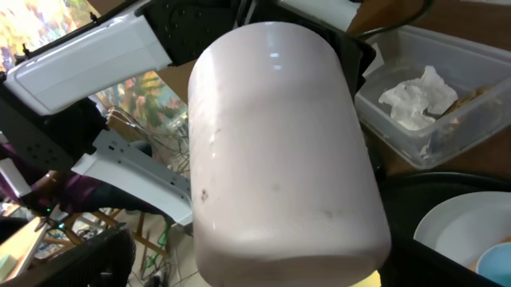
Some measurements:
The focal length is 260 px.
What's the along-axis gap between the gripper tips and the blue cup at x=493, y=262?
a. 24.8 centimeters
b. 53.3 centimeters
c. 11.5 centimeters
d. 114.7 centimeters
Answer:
c
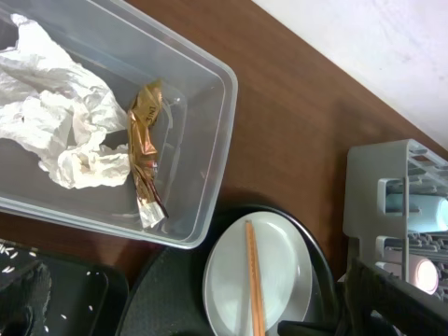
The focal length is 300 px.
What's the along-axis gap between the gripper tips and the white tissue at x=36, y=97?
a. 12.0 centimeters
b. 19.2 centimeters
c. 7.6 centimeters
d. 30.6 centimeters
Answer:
b
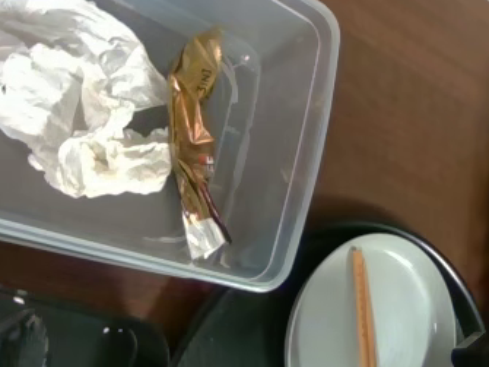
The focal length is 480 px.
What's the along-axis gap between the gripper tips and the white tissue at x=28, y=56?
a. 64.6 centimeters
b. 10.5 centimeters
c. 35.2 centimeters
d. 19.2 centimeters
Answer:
d
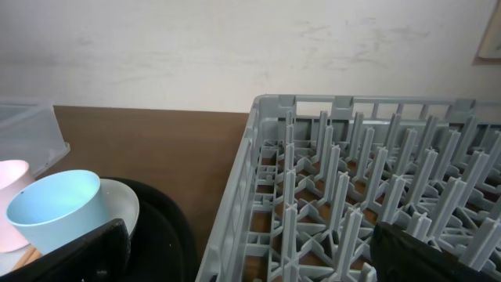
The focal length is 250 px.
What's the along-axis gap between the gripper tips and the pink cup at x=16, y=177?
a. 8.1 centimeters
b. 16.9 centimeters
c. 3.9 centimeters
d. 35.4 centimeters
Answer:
b
